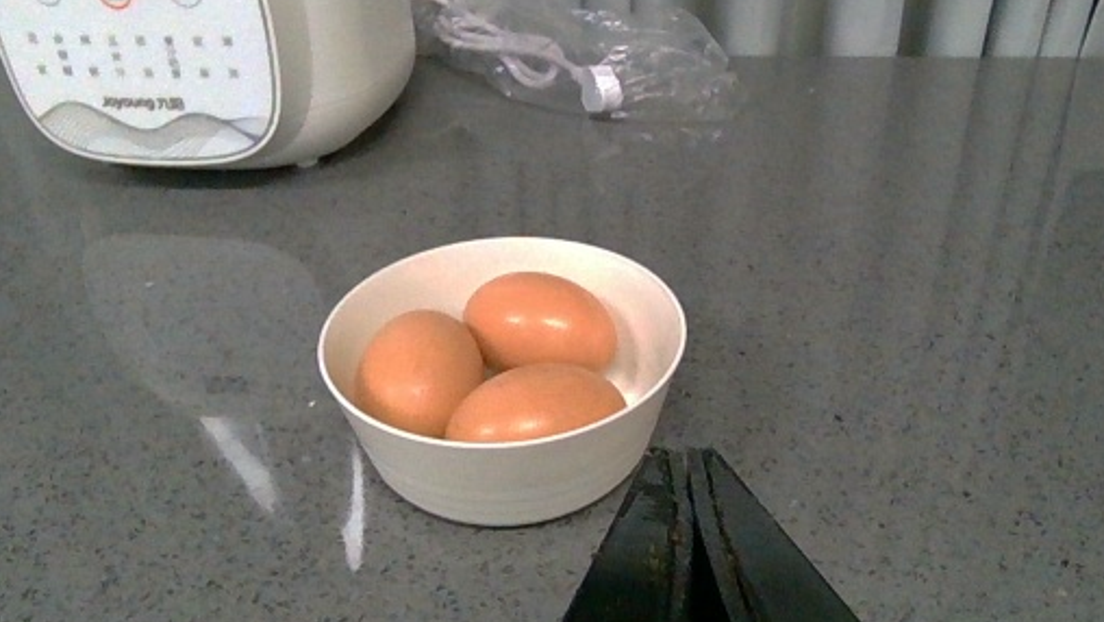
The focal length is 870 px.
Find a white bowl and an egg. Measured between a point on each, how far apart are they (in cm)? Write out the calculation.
White bowl: pixel (509, 483), depth ≈ 24.4 cm
Egg: pixel (542, 399), depth ≈ 25.4 cm
Gap across the image ≈ 2.4 cm
Depth gap = 25.4 - 24.4 = 1.0 cm
Straight-line distance = sqrt(gap across the image^2 + depth gap^2) = sqrt(2.4^2 + 1.0^2) = 2.6 cm
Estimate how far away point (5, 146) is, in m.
0.552
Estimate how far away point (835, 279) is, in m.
0.399
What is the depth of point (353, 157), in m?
0.529
